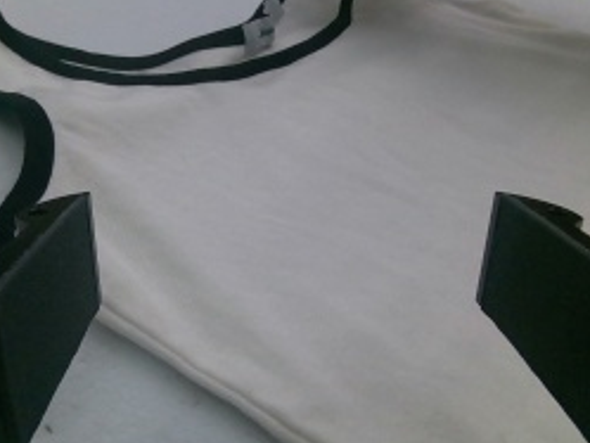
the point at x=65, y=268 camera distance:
8.2 centimetres
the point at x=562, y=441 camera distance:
13.7 centimetres
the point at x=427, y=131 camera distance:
24.1 centimetres
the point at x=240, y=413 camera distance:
12.8 centimetres
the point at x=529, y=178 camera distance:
22.3 centimetres
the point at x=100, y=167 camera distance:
19.1 centimetres
